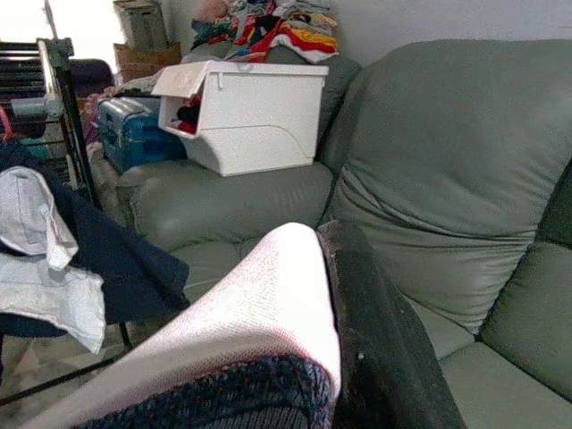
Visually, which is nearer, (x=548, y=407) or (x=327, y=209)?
(x=548, y=407)

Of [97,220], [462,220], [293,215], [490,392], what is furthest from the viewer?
[293,215]

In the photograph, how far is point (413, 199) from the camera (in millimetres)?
823

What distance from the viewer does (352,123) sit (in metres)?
1.043

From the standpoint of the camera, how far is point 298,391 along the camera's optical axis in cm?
6.7

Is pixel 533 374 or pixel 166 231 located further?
pixel 166 231

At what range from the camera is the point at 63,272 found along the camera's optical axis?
1.658 ft

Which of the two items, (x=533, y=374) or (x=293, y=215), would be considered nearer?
(x=533, y=374)

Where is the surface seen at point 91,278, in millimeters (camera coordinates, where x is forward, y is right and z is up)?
(499, -274, -94)

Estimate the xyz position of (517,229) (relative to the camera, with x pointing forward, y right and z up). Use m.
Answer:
(0.733, 0.465, -0.038)

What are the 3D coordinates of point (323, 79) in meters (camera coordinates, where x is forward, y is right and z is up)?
(1.042, 0.100, 0.378)

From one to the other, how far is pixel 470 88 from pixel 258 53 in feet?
2.157

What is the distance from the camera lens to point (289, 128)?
1.026 meters

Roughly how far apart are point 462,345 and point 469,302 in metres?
0.088

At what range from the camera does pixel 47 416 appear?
0.266 ft

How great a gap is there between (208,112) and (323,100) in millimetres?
392

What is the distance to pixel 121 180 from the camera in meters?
1.012

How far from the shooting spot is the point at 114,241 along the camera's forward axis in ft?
1.600

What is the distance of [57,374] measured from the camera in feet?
3.379

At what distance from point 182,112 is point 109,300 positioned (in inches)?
25.33

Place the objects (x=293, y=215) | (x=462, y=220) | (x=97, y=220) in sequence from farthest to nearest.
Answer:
(x=293, y=215)
(x=462, y=220)
(x=97, y=220)

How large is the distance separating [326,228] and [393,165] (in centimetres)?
80.7

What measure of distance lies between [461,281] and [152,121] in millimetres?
951
